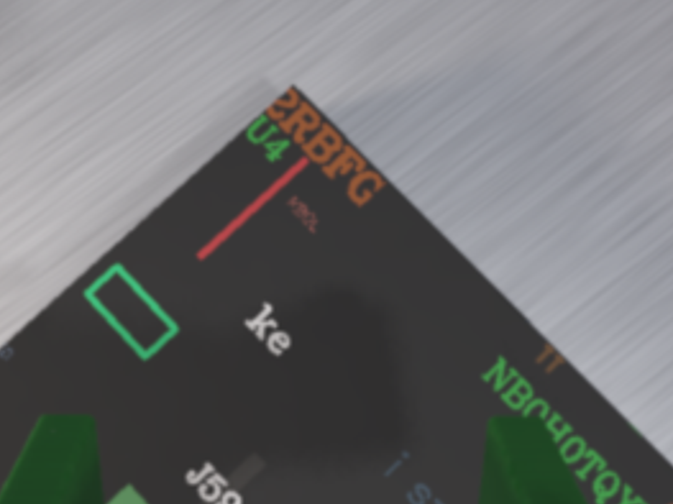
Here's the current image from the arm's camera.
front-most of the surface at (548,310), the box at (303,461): The box at (303,461)
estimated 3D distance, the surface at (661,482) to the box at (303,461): 3.7 inches
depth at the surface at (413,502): 8.5 inches
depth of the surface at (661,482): 8.7 inches
